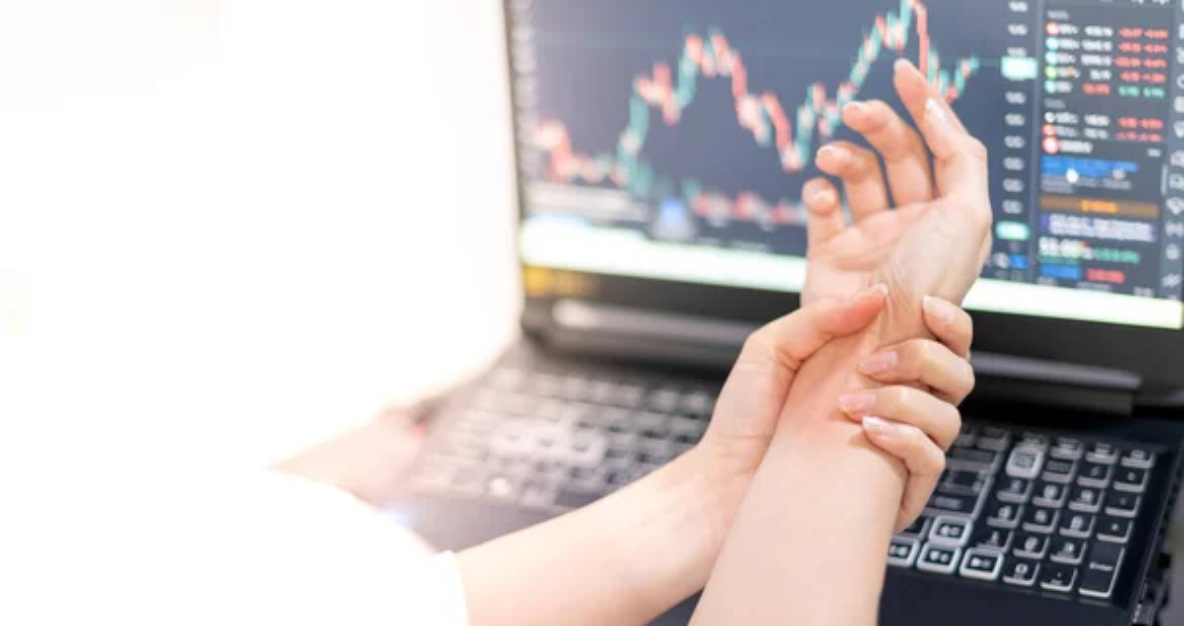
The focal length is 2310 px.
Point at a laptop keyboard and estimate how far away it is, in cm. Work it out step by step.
Pixel: (660, 421)
Endpoints: (441, 427), (1133, 522)
Size in the image = √((1133 - 441)² + (522 - 427)²) = 698 px
Physical size ≈ 32.7 cm
Distance = focal length · physical size / size in the image = 2310 · 32.7 / 698 = 108.2 cm
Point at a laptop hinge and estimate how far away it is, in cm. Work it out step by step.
Pixel: (731, 336)
Endpoints: (553, 324), (1133, 395)
Size in the image = √((1133 - 553)² + (395 - 324)²) = 584 px
Physical size ≈ 29.8 cm
Distance = focal length · physical size / size in the image = 2310 · 29.8 / 584 = 117.9 cm
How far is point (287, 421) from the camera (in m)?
1.17
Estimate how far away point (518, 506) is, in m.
1.09
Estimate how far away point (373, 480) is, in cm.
113.0
